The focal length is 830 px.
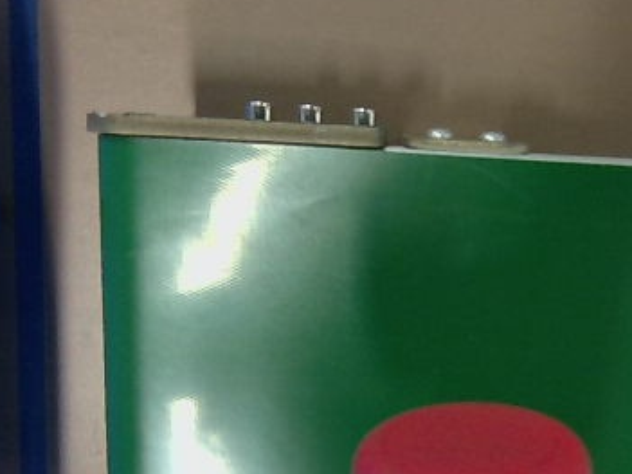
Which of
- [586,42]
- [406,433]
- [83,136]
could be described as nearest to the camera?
[406,433]

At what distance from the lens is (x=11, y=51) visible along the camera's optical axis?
304 mm

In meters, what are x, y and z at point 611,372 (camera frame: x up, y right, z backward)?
(-0.038, 0.084, -0.230)

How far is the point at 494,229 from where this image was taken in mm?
227

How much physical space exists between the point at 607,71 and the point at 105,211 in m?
0.171

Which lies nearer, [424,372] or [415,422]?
[415,422]

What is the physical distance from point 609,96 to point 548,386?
11.1 centimetres

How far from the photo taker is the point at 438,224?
229mm

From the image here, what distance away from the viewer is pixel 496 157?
0.736 ft

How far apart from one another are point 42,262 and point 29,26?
0.270 ft

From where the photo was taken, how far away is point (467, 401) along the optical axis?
0.772 feet

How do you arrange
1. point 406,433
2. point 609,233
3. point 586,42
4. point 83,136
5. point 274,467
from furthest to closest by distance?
1. point 83,136
2. point 586,42
3. point 274,467
4. point 609,233
5. point 406,433

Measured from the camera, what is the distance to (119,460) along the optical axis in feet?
0.819

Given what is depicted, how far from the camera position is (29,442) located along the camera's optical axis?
327 mm

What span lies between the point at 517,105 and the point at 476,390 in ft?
0.350

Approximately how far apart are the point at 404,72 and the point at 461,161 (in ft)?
0.244

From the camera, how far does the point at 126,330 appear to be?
242mm

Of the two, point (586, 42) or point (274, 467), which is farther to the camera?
point (586, 42)

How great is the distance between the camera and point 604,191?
0.731 feet

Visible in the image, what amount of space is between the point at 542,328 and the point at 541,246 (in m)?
0.024

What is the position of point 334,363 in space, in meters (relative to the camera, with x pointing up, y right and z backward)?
(-0.036, 0.005, -0.238)

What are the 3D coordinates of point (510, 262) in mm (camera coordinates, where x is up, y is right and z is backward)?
(-7, 54, -228)
